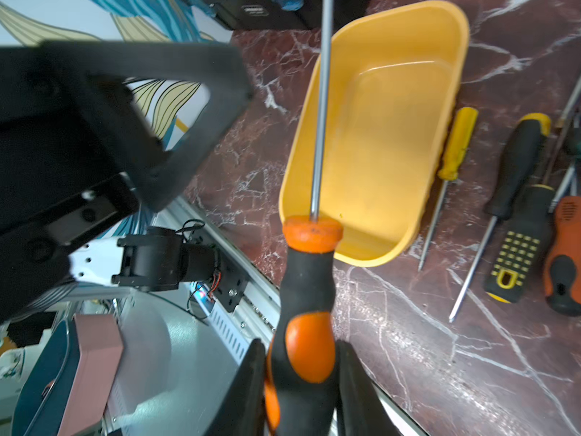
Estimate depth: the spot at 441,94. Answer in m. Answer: 0.256 m.
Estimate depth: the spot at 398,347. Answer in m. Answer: 0.255 m.
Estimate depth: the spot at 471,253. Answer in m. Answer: 0.225 m.
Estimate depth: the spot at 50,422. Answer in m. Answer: 0.585 m.
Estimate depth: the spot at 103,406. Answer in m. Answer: 0.664 m.
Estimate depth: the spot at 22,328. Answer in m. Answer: 0.981 m.
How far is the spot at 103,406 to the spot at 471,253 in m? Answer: 0.887 m.
